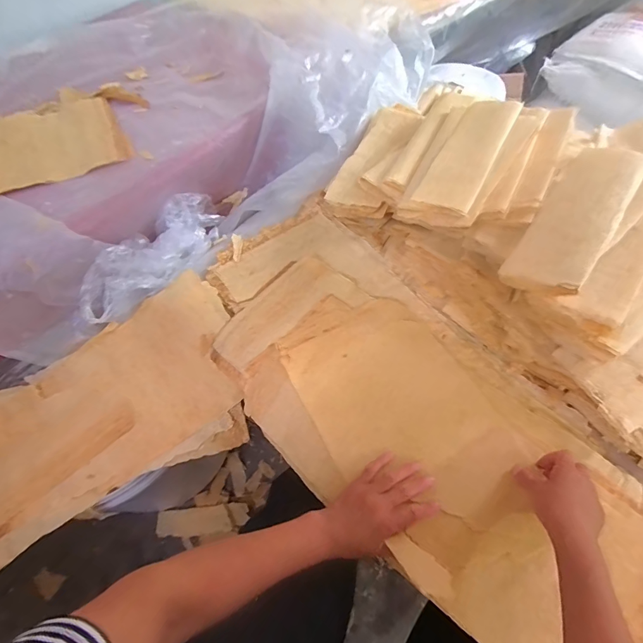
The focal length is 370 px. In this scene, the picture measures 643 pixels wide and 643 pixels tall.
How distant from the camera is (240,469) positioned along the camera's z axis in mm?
1048

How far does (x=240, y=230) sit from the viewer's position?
2.804 feet

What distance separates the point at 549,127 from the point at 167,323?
2.539 ft

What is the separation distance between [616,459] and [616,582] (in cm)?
16.6

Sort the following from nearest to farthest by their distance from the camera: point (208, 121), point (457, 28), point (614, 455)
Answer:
point (614, 455), point (208, 121), point (457, 28)

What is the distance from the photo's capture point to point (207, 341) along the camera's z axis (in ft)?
2.301

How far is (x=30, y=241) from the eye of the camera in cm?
66.7

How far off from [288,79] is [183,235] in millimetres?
425

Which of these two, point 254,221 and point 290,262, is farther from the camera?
point 254,221

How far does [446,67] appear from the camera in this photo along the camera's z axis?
4.221ft

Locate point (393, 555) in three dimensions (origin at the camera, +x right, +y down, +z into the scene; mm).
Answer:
(91, 295, 462)

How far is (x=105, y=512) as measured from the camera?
2.284ft

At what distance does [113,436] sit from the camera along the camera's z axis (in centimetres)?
70.3

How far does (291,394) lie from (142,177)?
57.1 cm

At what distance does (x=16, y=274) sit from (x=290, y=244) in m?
0.497

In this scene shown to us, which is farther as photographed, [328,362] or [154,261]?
[154,261]

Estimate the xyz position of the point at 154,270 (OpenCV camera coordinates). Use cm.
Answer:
(-34.1, -10.4, 74.9)

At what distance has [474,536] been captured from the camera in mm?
508

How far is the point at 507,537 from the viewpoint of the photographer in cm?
50.5

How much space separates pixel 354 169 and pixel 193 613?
75.0 cm

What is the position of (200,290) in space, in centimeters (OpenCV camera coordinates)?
(-22.9, -5.8, 69.4)

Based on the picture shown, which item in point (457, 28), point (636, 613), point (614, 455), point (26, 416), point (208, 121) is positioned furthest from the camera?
point (457, 28)

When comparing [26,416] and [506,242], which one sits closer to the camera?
[506,242]
